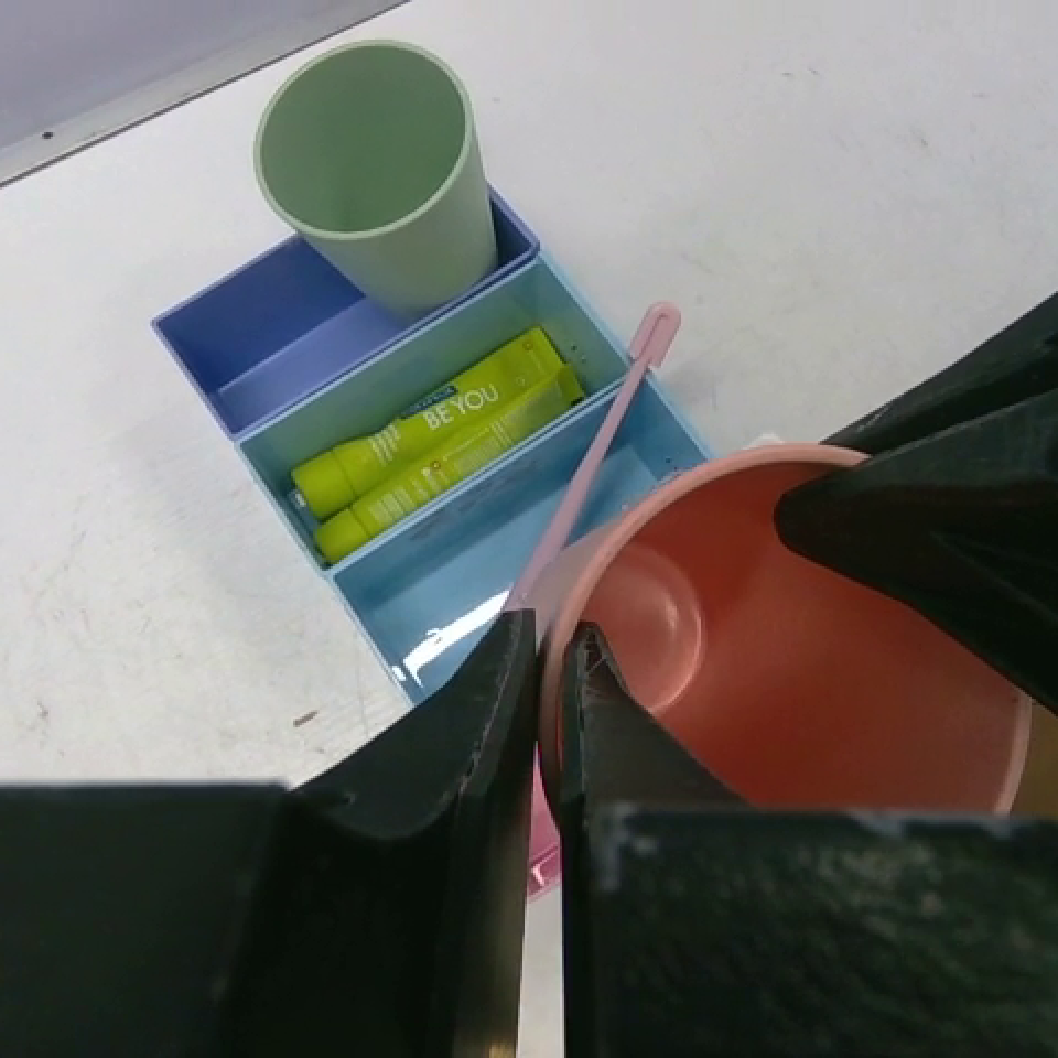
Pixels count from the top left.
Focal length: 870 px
the blue bin at (x=256, y=342) ↔ the pink toothbrush at (x=605, y=428) distance = 19.3 centimetres
the mint-green cup breadth = 8.6 centimetres
the mint-green cup z-depth = 39.1 centimetres
lens-to-pink toothbrush distance = 38.8 centimetres
